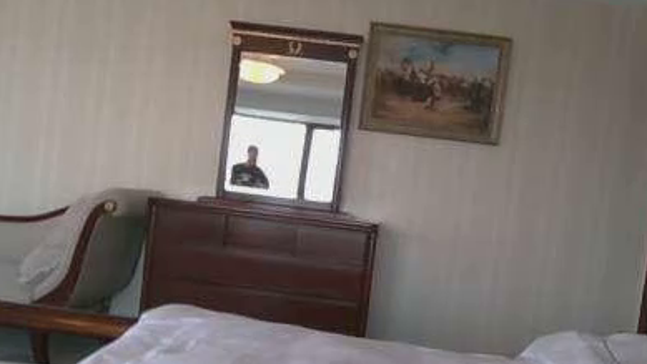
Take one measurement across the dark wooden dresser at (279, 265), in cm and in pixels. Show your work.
Real span ~ 112.5 cm
Endpoints: (146, 250), (371, 277)
Span in pixels = sqrt((371 - 146)**2 + (277 - 250)**2) = 227 px
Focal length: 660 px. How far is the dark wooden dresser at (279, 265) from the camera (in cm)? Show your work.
Depth = focal length * real span / span in pixels = 660 * 112.5 / 227 = 327.1 cm
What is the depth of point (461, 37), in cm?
364.8
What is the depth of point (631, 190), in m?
3.68
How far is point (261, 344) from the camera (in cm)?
153.2
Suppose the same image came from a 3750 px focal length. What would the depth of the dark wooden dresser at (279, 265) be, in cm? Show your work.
Depth = focal length * real span / span in pixels = 3750 * 112.5 / 227 = 1858.5 cm
